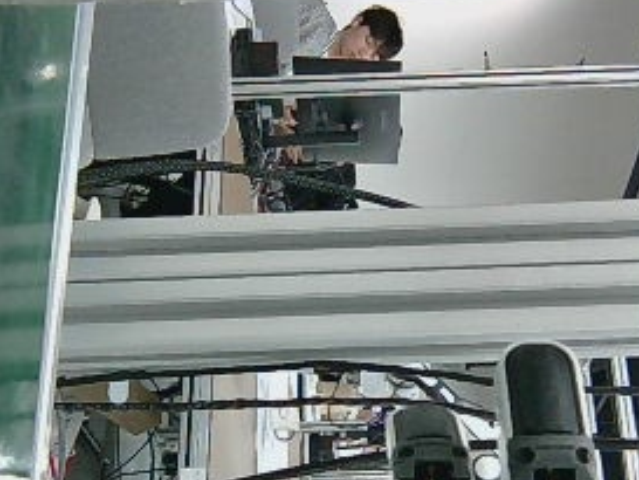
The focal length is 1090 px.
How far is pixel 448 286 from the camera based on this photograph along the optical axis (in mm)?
446

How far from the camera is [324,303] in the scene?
1.472 ft

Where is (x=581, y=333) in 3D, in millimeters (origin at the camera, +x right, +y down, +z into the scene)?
(108, 38, 443)

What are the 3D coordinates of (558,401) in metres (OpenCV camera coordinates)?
(0.052, 0.035, 0.232)

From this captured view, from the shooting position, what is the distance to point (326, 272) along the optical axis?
457mm

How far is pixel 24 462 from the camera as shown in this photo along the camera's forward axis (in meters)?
0.272

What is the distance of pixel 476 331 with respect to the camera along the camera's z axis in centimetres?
44.3

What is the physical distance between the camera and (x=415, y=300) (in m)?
0.447

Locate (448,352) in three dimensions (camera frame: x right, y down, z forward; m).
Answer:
(0.053, 0.047, 0.448)

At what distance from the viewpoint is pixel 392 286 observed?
44.8cm

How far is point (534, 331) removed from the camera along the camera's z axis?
0.442m

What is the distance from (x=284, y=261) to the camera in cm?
45.8
